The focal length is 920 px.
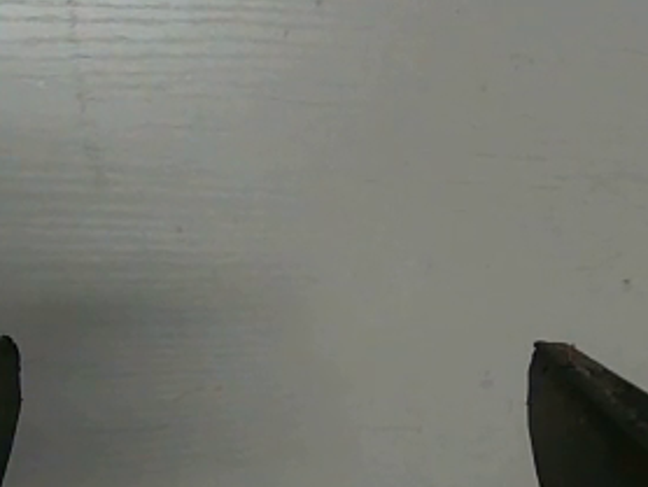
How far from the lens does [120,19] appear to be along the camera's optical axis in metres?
0.258

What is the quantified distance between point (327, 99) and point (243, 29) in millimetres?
35

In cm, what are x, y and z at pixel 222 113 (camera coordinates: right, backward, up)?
(-3.1, -27.6, 3.9)

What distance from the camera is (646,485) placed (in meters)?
0.098

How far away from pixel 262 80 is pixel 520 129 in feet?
0.320

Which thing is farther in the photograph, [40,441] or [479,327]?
[479,327]

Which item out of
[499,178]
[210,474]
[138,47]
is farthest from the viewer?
[499,178]

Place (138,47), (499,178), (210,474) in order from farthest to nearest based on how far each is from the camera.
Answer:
(499,178) → (210,474) → (138,47)

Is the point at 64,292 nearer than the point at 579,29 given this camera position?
Yes

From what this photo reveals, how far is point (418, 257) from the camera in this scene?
31.5 centimetres

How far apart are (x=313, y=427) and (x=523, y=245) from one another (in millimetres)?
100

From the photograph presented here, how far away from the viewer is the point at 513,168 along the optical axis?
0.323m

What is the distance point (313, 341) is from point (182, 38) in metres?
0.107

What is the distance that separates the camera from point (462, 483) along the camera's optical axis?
34.3cm

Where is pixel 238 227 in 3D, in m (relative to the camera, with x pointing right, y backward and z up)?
(-0.027, -0.286, 0.005)

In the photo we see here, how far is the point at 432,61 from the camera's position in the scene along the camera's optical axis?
0.990 ft

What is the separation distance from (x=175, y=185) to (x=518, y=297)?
5.33 inches

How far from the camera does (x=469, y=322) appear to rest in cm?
32.9

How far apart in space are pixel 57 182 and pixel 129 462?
0.301 ft

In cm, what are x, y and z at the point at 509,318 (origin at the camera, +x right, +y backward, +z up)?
(6.8, -33.6, -2.7)

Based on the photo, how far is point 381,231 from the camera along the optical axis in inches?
12.07

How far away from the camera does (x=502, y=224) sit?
326 mm
